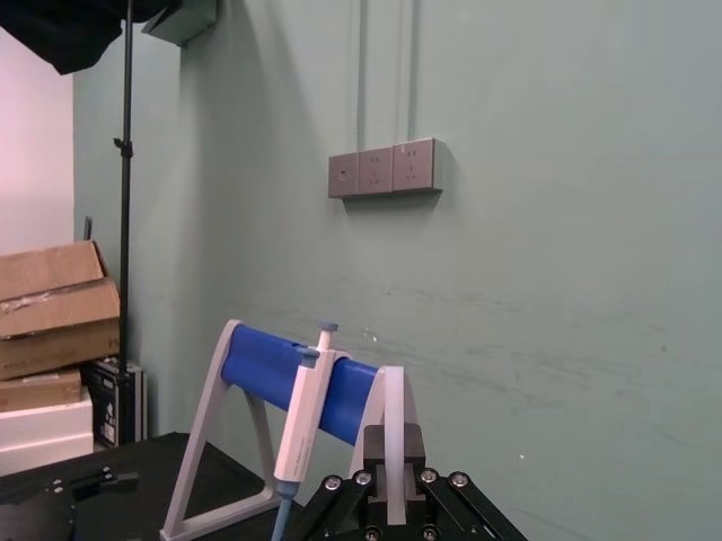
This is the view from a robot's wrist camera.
In the real scene, point (138, 387) and point (499, 379) are separated by 1.36 m, point to point.
In the real scene, point (98, 420) and point (201, 174) are separated by 1.01 m, point to point.
In the real scene, point (253, 30) and point (29, 113) are separated by 1.68 m, point to point.
